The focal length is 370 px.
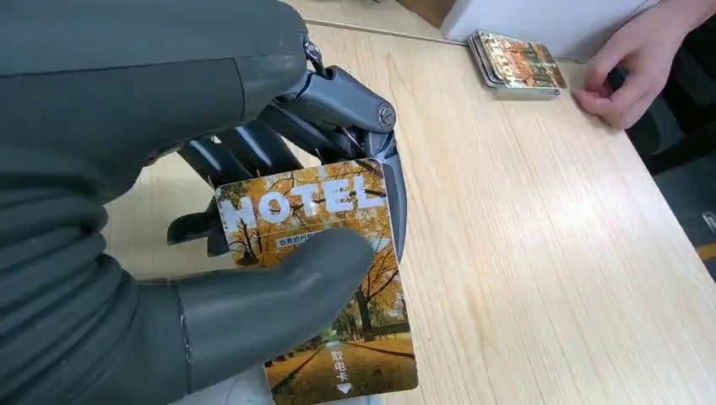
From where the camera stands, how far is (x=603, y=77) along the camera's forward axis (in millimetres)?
354

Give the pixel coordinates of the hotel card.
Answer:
[342, 330]

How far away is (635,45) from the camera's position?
0.344 metres
